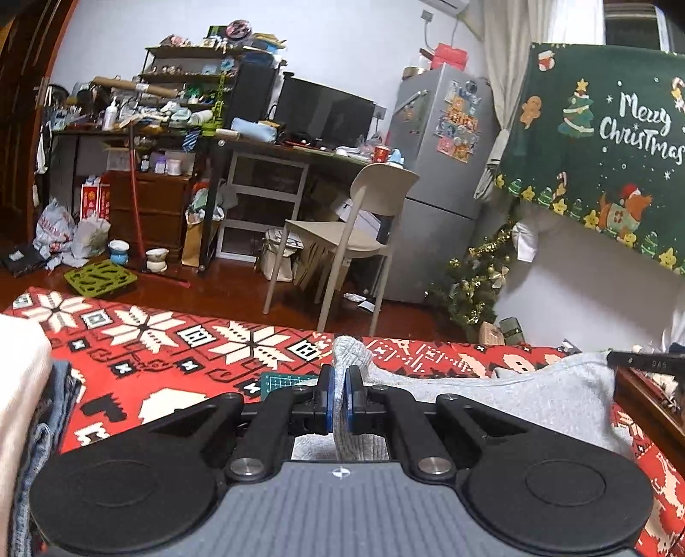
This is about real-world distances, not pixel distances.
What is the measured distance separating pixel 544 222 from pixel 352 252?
0.936 metres

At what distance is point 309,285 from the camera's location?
5.634 feet

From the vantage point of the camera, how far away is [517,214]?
1.410 metres

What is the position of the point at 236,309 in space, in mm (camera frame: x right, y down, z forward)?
(-471, 44, 1371)

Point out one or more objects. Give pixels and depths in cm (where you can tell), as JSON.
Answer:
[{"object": "red snowflake blanket", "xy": [149, 342], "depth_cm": 29.2}, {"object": "green cutting mat", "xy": [284, 381]}, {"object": "grey knit garment", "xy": [535, 399]}]

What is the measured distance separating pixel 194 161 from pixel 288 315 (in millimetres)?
958

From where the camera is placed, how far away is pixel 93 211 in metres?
1.373

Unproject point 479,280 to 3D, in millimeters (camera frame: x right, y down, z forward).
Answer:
(708, -96, 1531)

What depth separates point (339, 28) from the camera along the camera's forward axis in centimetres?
150.5

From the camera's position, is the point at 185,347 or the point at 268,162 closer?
the point at 185,347

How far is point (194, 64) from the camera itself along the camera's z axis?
1388 mm

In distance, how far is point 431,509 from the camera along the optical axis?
1.86 inches

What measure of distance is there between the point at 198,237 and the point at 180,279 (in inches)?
10.21

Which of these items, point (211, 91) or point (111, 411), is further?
point (211, 91)

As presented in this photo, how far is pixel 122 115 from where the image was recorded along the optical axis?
1.219m

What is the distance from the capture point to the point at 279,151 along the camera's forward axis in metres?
1.420

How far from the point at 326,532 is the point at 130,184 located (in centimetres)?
181.3

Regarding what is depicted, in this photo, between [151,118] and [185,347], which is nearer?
[185,347]
